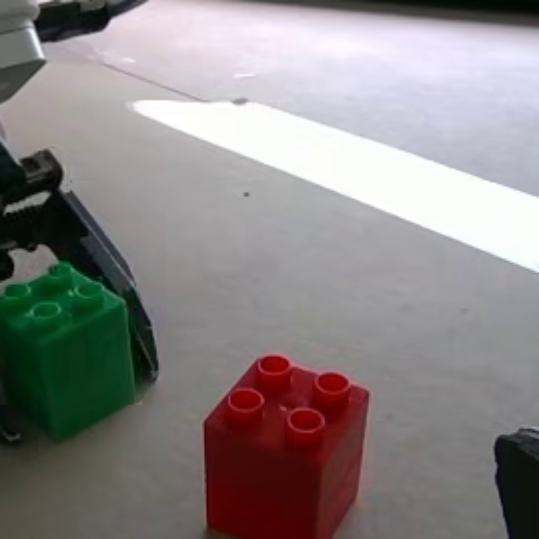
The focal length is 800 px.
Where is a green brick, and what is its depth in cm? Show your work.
Pixel: (61, 333)
Edges: (34, 281), (97, 419)
Span in pixels = √((97 − 34)² + (419 − 281)²) = 152 px
Real span ≈ 4.5 cm
Distance from the camera = focal length × real span / span in pixels = 800 × 4.5 / 152 = 23.7 cm
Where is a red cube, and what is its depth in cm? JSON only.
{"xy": [289, 427], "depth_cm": 18.0}
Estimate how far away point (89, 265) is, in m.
0.263
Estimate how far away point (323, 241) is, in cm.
31.9
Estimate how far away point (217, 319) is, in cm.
28.2
